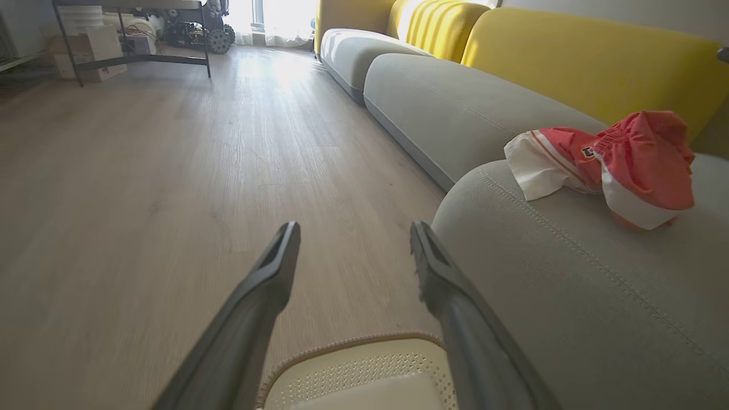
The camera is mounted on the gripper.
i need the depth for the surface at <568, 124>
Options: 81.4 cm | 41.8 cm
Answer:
81.4 cm
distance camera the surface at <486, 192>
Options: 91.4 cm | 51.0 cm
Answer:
51.0 cm
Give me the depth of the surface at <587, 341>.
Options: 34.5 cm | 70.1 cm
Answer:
34.5 cm
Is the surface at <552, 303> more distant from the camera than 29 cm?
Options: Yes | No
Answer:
Yes
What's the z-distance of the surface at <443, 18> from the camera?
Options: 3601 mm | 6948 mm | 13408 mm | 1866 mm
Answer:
1866 mm
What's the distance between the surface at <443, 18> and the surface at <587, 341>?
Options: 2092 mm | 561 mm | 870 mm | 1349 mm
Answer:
2092 mm
